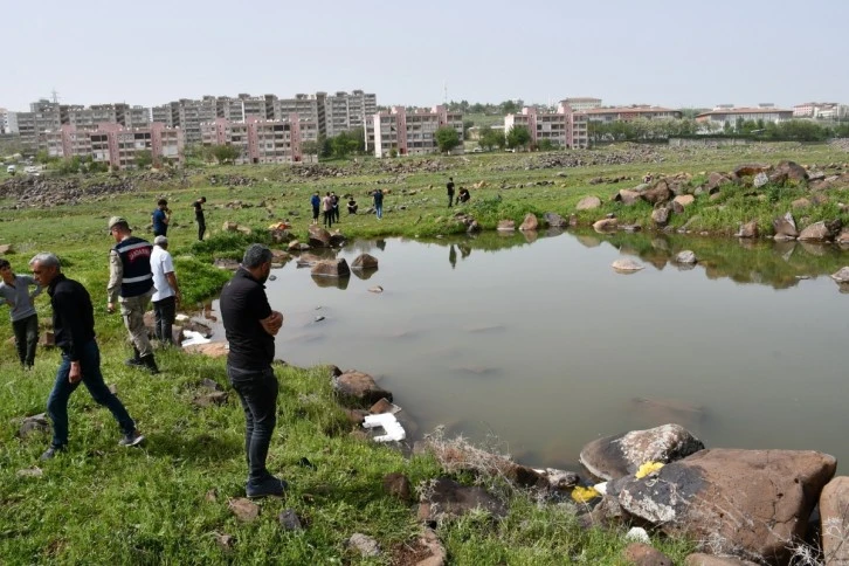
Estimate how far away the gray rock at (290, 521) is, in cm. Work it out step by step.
Endpoints: (278, 520), (301, 520)
Physical size ≈ 20.8 cm
Size in the image = 301 - 278 = 23 px
Focal length ≈ 700 px
Distance from the camera = focal length × physical size / size in the image = 700 × 20.8 / 23 = 633.0 cm
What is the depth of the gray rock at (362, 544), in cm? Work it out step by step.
Endpoints: (351, 535), (379, 554)
Physical size ≈ 31.2 cm
Size in the image = √((379 - 351)² + (554 - 535)²) = 34 px
Distance from the camera = focal length × physical size / size in the image = 700 × 31.2 / 34 = 642.4 cm
